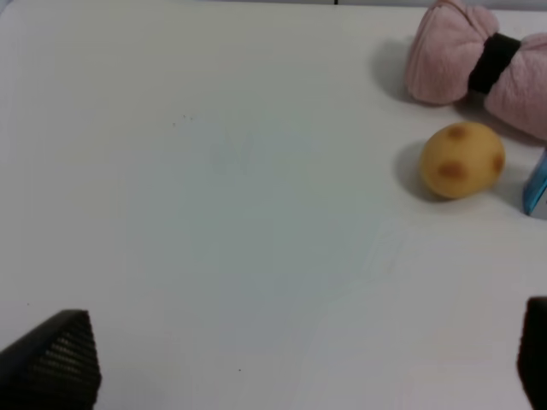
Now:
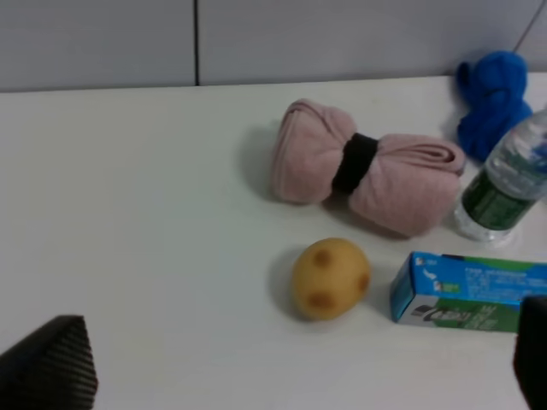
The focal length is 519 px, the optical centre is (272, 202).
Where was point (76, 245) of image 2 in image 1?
[220, 121]
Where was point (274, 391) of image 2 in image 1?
[397, 254]
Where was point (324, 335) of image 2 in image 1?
[450, 215]
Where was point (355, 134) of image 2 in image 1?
[496, 33]
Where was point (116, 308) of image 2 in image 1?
[252, 171]
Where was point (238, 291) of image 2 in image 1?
[365, 171]
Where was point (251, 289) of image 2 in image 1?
[378, 170]
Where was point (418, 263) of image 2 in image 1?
out of view
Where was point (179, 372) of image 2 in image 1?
[306, 226]
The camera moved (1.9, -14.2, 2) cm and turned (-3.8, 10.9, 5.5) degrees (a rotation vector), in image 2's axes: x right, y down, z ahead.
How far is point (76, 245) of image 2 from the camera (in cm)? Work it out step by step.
In image 1: (220, 121)
Lens distortion: small
With the camera's turn undone = (220, 121) rotated by (3.8, -10.9, -5.5) degrees = (106, 92)
Disparity in y = 92 − 245 = -153 px
Pixels from centre = 92 − 202 = -110 px
Depth = (focal length × move down − pixels from centre × move ahead) ÷ disparity = (519 × (-14.2) − (-110) × 2) ÷ (-153) = (-7369.8 − (-220)) ÷ (-153) = -7149.8 ÷ (-153) = 46.7 cm
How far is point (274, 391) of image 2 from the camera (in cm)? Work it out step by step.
In image 1: (397, 254)
Lens distortion: small
With the camera's turn undone = (397, 254) rotated by (3.8, -10.9, -5.5) degrees = (298, 211)
Disparity in y = 211 − 391 = -180 px
Pixels from centre = 211 − 202 = 9 px
Depth = (focal length × move down − pixels from centre × move ahead) ÷ disparity = (519 × (-14.2) − 9 × 2) ÷ (-180) = (-7369.8 − 18) ÷ (-180) = -7387.8 ÷ (-180) = 41.0 cm
